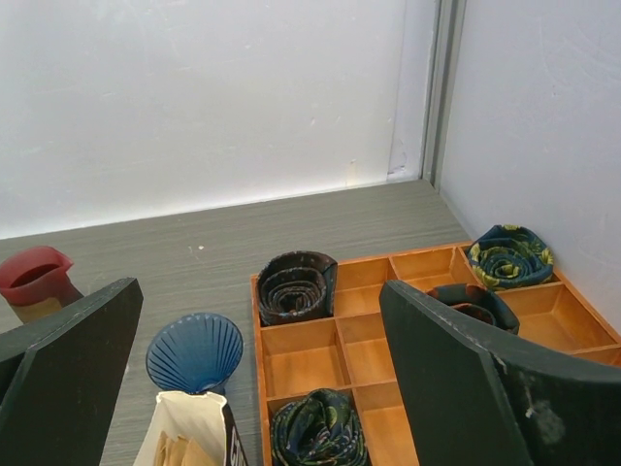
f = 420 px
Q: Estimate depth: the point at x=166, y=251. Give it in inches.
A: 25.4
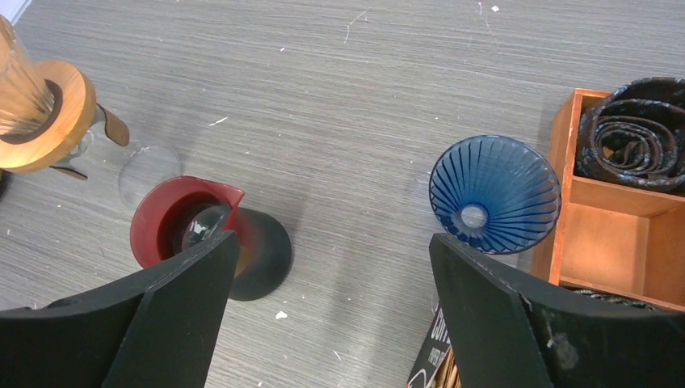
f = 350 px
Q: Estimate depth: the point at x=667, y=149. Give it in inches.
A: 11.2
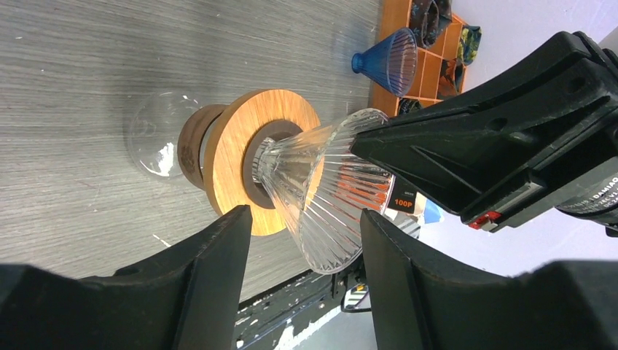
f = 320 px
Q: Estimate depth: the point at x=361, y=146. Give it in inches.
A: 7.6
